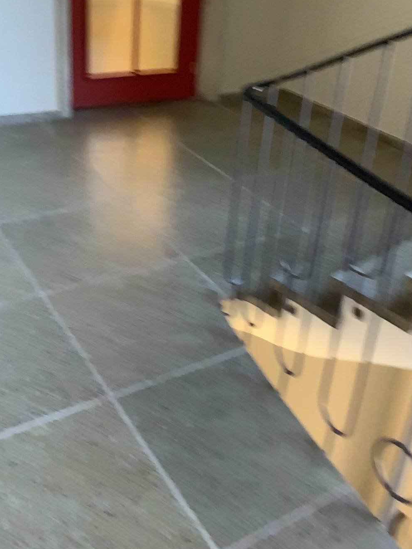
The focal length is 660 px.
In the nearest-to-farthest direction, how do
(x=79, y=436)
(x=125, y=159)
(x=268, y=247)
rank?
(x=79, y=436)
(x=268, y=247)
(x=125, y=159)

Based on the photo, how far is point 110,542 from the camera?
71.1 inches

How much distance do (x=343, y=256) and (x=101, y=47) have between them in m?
2.51

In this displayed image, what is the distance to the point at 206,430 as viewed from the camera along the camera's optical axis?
217 centimetres

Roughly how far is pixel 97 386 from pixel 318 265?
124 centimetres

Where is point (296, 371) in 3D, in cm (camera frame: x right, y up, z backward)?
(31, -33, -230)

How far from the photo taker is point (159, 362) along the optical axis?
2457mm

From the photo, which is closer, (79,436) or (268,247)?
(79,436)

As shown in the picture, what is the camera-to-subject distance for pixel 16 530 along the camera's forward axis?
1.81 meters

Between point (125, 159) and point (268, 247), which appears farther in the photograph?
point (125, 159)

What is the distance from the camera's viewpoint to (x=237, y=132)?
4604mm

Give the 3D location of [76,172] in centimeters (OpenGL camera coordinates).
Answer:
(-76, 59, -382)

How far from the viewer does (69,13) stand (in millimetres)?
4235

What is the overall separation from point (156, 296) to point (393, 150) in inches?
98.8

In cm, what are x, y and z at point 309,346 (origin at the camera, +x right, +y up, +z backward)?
(33, -23, -213)

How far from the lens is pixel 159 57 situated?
15.9 feet

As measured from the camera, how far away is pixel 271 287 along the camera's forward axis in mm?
2710

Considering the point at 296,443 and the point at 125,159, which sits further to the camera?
the point at 125,159

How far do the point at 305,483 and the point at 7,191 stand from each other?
231 centimetres

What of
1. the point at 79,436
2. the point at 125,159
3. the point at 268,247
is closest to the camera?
the point at 79,436

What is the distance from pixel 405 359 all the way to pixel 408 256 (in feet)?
2.03

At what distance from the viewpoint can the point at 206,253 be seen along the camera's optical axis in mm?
3129

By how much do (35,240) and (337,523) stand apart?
1.88m
